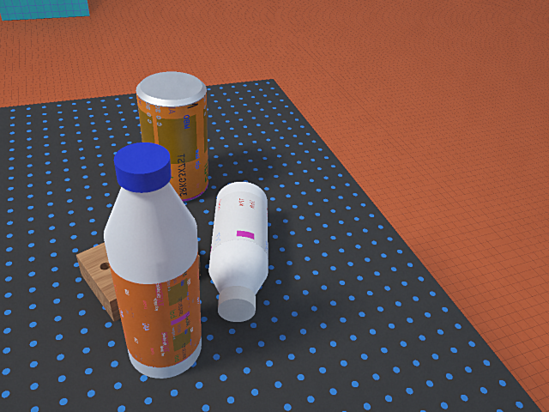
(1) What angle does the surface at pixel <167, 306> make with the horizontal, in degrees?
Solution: 90
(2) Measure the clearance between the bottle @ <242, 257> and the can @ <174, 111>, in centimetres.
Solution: 3.7
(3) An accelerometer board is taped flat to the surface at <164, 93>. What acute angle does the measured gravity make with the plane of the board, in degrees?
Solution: 90
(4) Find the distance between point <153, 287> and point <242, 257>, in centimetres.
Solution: 11.2
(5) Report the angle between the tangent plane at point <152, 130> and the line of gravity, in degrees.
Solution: 0
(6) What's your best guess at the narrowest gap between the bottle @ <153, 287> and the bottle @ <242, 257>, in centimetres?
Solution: 1.5
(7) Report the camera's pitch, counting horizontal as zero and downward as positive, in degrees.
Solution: 40
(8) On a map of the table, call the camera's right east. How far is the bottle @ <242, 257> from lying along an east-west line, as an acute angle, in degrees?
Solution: 89
